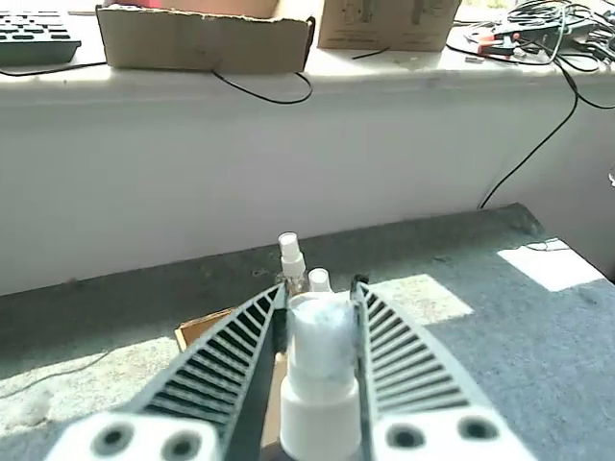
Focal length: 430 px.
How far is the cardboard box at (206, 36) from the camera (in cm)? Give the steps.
Physical span ≈ 18.0 cm
Opposite edges: (102, 36), (312, 36)
Span in the image = 312 − 102 = 210 px
Distance = focal length × physical span / span in the image = 430 × 18.0 / 210 = 36.9 cm
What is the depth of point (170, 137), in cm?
47.7
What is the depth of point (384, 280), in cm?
60.6
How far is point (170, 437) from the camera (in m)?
0.075
